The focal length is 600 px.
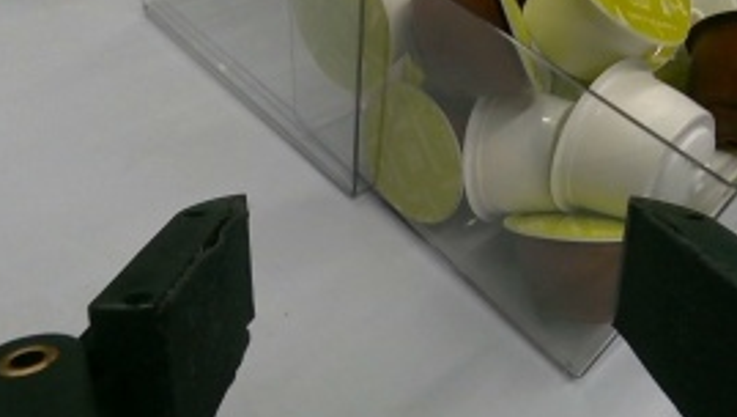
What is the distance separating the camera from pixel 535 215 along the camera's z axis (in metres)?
0.254

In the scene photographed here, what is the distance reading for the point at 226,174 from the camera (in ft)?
1.078

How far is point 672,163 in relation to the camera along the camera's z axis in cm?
19.8

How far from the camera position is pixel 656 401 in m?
0.274

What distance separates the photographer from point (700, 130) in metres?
0.223

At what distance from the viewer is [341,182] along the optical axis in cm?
33.6

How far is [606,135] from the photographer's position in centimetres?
21.1

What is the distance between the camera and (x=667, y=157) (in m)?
0.199

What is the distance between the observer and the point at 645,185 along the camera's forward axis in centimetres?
20.8
